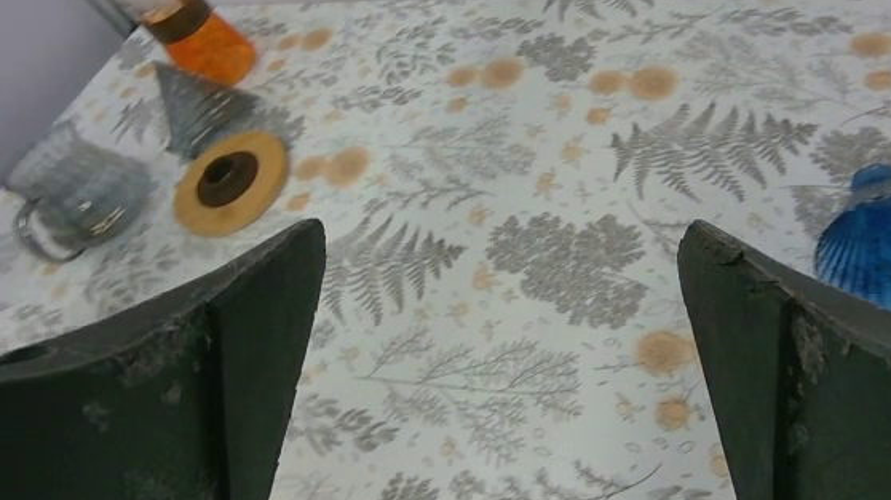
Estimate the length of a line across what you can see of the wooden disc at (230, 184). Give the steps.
Actual size ≈ 11.8 cm
Edge pixels: (187, 228), (276, 139)
Apparent size = √((276 − 187)² + (228 − 139)²) = 126 px
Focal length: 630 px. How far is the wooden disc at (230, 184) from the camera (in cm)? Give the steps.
Distance = focal length × actual size ÷ apparent size = 630 × 11.8 ÷ 126 = 59.0 cm
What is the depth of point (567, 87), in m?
0.573
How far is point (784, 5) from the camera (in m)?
0.558
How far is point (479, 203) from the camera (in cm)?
52.0
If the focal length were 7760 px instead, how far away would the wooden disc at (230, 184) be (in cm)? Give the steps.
Distance = focal length × actual size ÷ apparent size = 7760 × 11.8 ÷ 126 = 726.7 cm
